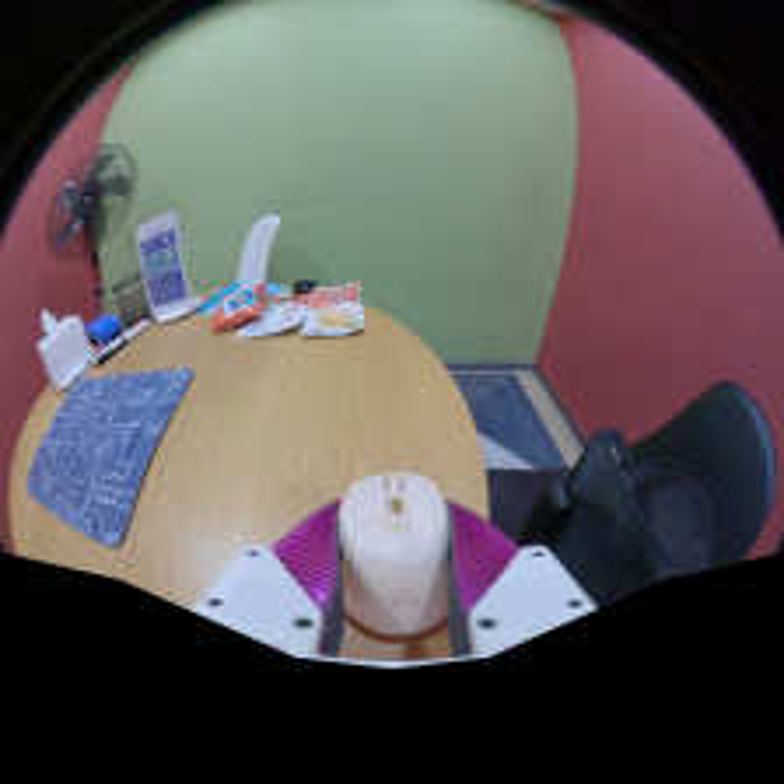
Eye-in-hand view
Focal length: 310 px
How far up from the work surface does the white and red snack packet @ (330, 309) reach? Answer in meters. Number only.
0.020
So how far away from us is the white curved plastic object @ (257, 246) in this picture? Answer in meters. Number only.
0.828
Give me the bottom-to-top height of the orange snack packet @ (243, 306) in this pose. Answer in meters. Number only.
0.032
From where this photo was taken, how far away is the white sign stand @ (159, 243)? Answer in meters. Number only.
0.364
